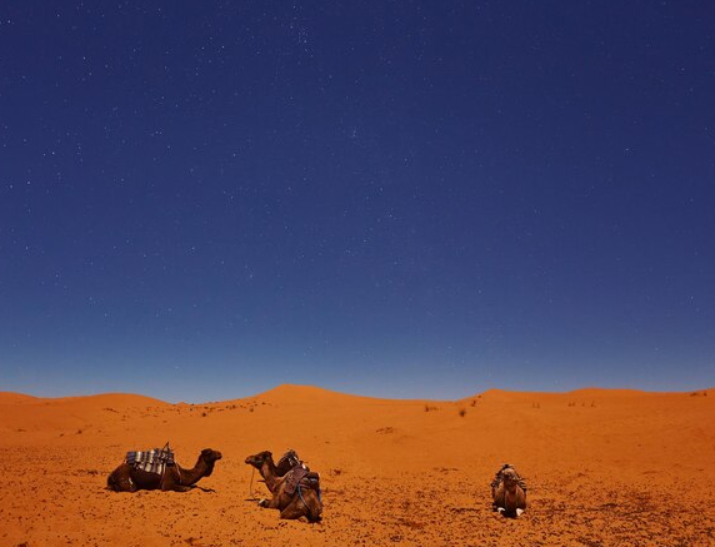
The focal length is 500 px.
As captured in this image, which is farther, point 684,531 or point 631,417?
point 631,417

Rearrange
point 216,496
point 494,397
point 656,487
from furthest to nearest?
point 494,397 → point 656,487 → point 216,496

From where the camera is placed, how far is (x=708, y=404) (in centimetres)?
2711

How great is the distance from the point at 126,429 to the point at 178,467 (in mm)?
22997

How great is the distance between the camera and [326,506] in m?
13.4

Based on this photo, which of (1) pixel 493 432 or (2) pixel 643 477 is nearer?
(2) pixel 643 477

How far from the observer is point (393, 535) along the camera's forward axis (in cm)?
1079

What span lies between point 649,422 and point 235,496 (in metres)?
21.4

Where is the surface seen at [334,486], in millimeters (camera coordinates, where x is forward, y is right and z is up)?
(16568, -768, -7069)

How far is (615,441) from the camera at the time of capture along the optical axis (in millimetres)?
23113

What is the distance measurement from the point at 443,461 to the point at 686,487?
9.14 m

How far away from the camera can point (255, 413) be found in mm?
37966

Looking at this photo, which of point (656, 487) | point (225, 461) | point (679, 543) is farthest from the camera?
point (225, 461)

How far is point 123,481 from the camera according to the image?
1348cm

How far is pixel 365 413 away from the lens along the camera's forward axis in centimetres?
3539

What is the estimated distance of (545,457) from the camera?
21812mm

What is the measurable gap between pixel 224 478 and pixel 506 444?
13.8 meters

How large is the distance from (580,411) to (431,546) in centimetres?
2288

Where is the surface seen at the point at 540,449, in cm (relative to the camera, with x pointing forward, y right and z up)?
(2300, 840, -813)

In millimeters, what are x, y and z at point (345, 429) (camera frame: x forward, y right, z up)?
(29494, -704, -9260)

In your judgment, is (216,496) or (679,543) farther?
(216,496)

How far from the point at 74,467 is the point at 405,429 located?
16386mm

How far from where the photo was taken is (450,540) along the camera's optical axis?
10.5 m
